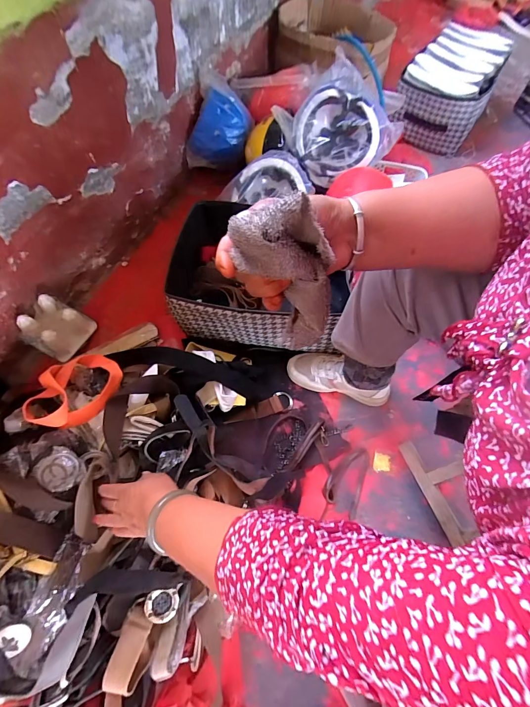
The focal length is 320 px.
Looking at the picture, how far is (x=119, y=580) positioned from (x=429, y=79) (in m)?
1.54

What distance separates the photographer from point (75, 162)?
699 millimetres

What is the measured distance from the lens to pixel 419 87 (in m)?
1.06

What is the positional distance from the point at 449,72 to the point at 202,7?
2.631 feet

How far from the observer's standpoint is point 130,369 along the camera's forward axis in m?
0.71

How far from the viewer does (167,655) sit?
0.48 metres

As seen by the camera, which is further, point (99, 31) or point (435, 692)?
point (99, 31)

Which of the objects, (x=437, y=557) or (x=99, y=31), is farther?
(x=99, y=31)

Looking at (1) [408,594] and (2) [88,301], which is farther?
(2) [88,301]

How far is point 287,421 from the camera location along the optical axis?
0.74m

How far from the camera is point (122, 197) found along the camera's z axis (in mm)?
875

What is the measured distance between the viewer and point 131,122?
2.580ft

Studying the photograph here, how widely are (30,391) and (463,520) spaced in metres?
0.96

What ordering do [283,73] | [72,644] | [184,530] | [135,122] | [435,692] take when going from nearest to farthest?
[435,692]
[184,530]
[72,644]
[135,122]
[283,73]

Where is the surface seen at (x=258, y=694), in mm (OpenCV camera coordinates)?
(-11, 581, 553)

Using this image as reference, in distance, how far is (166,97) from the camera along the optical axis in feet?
2.82

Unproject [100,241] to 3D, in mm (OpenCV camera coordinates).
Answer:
(-437, -297, 861)

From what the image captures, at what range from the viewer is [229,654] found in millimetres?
595

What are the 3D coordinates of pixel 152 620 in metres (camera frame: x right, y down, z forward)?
(-0.175, 0.415, 0.505)

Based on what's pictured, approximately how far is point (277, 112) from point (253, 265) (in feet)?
2.96

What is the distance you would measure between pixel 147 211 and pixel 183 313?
0.45 m

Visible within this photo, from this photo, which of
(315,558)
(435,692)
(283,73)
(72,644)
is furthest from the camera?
(283,73)

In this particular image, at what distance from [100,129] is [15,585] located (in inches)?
34.40
